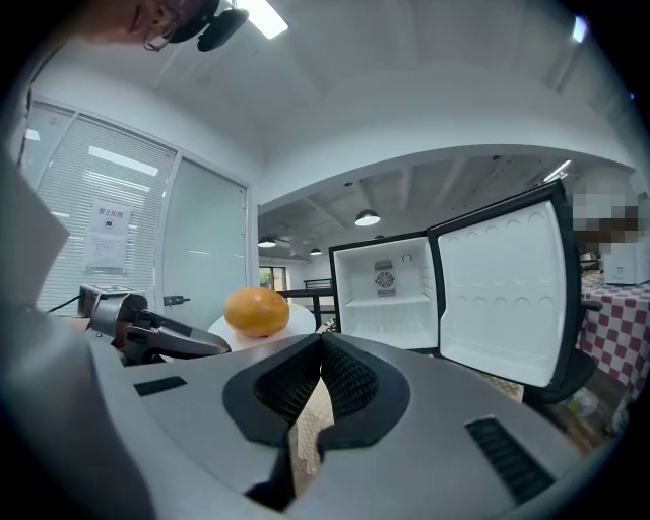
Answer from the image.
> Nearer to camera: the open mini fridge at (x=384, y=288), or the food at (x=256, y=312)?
The food
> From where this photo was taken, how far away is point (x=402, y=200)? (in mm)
About 3882 mm
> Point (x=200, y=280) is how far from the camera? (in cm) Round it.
About 119 cm
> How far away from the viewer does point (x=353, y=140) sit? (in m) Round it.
About 1.50 m
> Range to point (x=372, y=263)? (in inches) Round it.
About 31 in
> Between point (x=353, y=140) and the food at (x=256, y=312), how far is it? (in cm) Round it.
About 199 cm
